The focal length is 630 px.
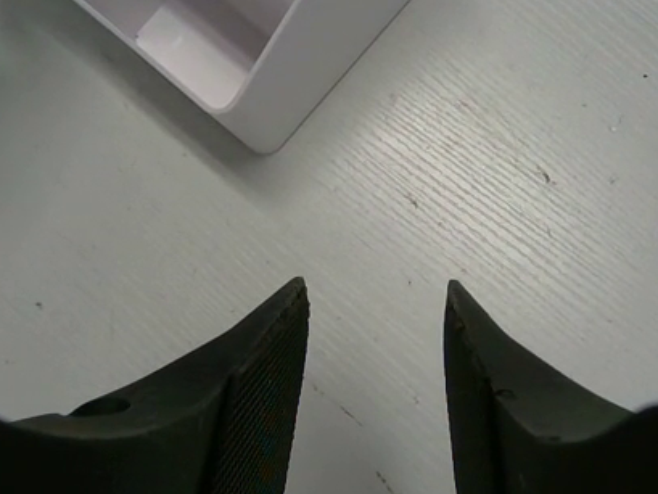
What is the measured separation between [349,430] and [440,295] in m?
0.071

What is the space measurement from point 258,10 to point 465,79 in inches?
3.87

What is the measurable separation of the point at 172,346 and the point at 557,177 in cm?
19.0

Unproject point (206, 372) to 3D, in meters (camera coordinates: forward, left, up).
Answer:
(0.094, 0.017, -0.018)

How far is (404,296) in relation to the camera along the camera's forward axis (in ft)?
0.925

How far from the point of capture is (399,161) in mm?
288

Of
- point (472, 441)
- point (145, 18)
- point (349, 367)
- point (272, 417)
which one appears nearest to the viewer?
point (472, 441)

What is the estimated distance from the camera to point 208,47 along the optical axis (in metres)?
0.303

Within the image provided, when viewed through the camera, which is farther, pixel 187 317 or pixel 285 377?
pixel 187 317

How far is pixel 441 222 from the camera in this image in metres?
0.283

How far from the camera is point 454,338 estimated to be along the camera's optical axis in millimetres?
116

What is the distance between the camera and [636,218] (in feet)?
0.888

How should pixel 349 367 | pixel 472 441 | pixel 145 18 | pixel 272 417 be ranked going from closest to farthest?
pixel 472 441, pixel 272 417, pixel 349 367, pixel 145 18

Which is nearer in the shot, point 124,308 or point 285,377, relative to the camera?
point 285,377

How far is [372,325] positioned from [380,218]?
4.9 centimetres

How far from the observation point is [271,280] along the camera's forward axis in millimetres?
291

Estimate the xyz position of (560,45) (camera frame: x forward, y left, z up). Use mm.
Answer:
(283, -109, 95)

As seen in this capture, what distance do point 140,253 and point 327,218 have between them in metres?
0.087

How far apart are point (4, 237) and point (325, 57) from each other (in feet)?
0.572

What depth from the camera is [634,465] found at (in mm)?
35

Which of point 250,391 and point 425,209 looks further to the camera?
point 425,209

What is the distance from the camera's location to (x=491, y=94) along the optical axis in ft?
0.937

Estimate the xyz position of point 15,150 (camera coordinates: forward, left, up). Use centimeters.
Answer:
(31.4, 14.8, 4.6)
